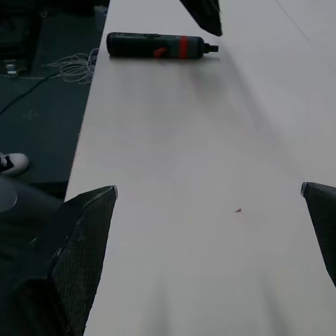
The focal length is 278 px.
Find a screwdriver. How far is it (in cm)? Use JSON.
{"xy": [162, 46], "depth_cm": 41.3}
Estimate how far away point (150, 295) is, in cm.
20.6
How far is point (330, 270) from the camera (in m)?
0.083
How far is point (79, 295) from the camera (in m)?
0.068
